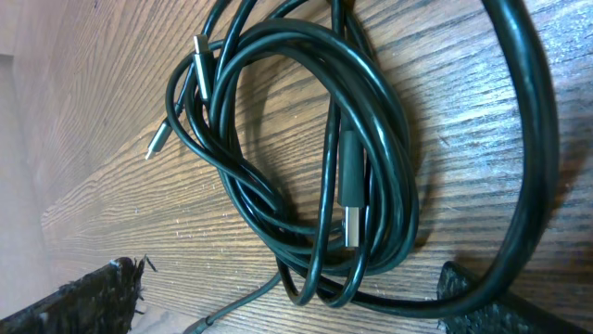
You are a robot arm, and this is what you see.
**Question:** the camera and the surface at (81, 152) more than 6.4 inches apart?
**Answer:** yes

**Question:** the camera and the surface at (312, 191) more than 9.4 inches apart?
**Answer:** no

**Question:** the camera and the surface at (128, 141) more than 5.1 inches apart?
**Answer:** yes

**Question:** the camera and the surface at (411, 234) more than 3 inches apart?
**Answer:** yes

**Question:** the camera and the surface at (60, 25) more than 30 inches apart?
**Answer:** no

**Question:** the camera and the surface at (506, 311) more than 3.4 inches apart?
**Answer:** no

